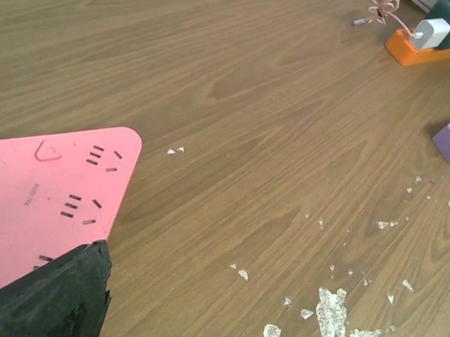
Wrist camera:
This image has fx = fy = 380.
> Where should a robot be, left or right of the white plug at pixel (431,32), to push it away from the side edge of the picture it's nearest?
Right
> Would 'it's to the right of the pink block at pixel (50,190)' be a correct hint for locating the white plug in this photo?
Yes
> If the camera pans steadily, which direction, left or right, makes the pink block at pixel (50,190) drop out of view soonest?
Right
